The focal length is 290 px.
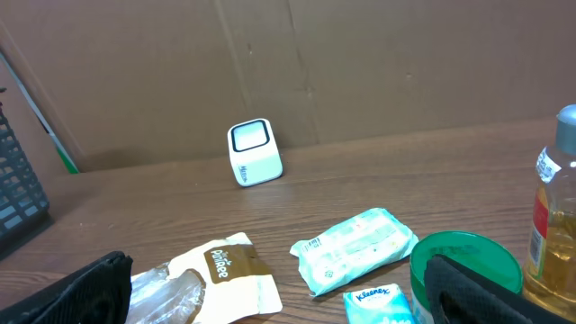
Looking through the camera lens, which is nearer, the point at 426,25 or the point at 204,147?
the point at 426,25

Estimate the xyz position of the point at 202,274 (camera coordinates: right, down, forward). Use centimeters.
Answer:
(-9.0, 12.4, 31.5)

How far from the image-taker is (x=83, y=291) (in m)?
0.073

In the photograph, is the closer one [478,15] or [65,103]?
[478,15]

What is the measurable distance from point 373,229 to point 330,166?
0.726 ft

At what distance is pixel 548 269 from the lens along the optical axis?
0.213 m

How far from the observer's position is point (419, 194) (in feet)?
1.315

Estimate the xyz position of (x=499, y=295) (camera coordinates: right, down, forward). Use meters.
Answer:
(0.049, 0.031, 0.066)

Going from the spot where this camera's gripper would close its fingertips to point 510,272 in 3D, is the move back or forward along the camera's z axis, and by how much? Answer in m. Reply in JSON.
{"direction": "forward", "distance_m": 0.086}

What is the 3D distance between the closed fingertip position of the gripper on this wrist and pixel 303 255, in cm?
24.5

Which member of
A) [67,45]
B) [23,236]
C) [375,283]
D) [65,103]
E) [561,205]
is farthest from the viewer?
[65,103]

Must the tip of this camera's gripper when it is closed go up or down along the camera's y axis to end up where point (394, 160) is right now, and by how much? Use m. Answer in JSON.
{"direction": "up", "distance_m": 0.035}

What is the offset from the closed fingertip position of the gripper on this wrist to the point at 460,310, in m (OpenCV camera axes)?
(0.047, 0.006, -0.017)

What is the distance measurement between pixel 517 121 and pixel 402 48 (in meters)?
0.243

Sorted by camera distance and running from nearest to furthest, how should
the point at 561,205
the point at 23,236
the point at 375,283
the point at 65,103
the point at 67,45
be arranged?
the point at 561,205, the point at 375,283, the point at 23,236, the point at 67,45, the point at 65,103

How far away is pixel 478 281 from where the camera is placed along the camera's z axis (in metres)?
0.073

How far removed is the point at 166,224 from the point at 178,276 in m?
0.194

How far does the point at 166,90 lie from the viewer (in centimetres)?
70.0

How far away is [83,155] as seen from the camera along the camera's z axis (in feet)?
2.987

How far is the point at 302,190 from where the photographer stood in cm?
48.8

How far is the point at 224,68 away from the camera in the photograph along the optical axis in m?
0.627

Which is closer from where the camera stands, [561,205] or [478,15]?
[561,205]

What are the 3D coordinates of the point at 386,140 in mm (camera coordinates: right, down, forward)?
(200, -39, 577)

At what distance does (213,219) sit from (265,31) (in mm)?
365

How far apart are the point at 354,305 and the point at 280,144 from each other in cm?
46.2

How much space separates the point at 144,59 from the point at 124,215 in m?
0.359

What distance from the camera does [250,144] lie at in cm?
54.9
